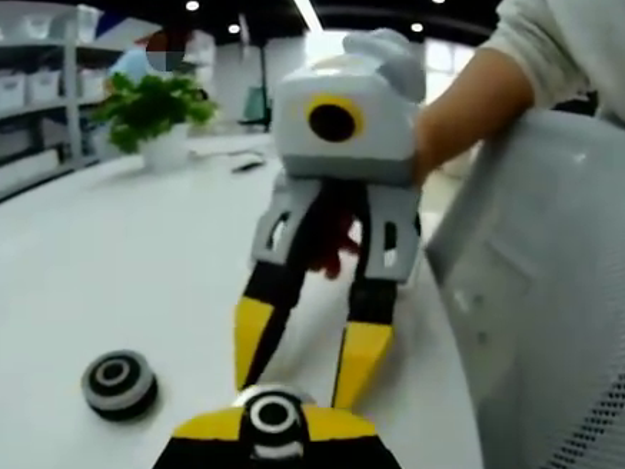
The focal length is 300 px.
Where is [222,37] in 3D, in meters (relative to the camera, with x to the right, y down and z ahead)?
(-1.458, -3.619, 4.516)

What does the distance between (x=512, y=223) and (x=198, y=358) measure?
0.28m

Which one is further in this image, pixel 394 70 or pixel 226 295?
pixel 226 295

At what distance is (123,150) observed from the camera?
703 millimetres

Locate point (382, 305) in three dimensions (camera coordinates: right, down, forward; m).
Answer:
(0.033, 0.032, 0.135)

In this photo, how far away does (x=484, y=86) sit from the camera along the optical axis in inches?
9.15

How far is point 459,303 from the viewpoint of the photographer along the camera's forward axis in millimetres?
266

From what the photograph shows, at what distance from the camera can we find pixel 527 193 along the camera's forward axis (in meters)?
0.23

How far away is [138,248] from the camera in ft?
1.00

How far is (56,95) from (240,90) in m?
3.68

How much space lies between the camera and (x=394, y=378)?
0.521 ft

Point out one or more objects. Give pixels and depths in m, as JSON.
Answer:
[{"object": "wheel", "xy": [275, 419], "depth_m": 0.116}]

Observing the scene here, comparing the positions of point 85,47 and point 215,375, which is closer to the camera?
point 215,375

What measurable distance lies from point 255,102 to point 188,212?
1820 millimetres

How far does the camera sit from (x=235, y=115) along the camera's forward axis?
4.98 m

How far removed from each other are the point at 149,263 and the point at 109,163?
111.9cm

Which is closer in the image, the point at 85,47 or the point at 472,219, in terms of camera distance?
the point at 472,219

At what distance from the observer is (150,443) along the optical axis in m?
0.10
